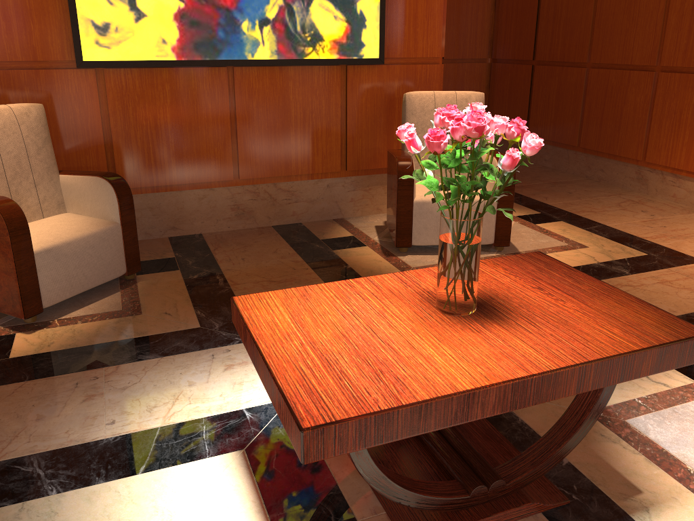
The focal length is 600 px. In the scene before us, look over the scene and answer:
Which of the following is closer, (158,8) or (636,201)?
(158,8)

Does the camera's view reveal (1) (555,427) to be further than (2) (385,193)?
No

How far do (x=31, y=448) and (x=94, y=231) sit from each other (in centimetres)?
135

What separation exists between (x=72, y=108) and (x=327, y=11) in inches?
68.0

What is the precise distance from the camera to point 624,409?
7.23 feet

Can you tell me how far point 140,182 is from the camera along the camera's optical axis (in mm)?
3928

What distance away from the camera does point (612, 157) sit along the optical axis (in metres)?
5.59

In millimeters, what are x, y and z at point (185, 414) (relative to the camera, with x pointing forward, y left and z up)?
(2173, 585, -642)

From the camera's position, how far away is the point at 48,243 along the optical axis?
113 inches

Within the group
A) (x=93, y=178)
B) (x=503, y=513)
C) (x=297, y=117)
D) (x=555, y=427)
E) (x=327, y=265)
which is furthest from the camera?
(x=297, y=117)

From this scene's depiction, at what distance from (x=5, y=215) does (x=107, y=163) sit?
1.23 metres

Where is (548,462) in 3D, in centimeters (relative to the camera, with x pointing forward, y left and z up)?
(174, -58, -65)

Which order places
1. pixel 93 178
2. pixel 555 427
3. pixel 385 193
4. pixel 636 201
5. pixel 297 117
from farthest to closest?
pixel 636 201, pixel 385 193, pixel 297 117, pixel 93 178, pixel 555 427

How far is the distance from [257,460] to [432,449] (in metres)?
0.56

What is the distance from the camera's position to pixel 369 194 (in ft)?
15.1

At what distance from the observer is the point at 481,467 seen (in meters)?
1.74

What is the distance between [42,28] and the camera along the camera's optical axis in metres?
3.48

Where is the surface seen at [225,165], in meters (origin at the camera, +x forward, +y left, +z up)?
(4.10, 0.83, 0.48)

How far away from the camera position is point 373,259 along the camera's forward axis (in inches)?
146

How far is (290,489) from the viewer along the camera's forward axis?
181 centimetres

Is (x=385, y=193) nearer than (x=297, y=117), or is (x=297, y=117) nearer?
(x=297, y=117)

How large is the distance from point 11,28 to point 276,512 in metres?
3.12

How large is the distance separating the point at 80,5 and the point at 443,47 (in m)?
2.48
